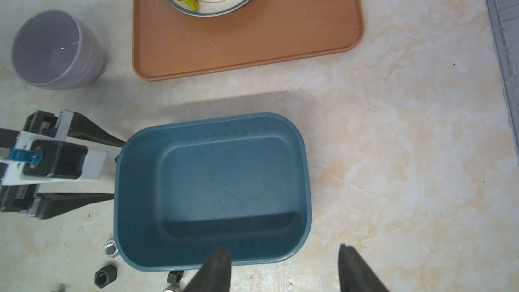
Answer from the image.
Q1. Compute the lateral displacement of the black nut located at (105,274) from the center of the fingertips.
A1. left 26.9 centimetres

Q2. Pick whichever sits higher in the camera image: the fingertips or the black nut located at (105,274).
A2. the fingertips

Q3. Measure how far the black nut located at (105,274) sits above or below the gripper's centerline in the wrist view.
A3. down 23.0 centimetres

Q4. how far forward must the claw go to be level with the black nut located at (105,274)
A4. 12.7 centimetres

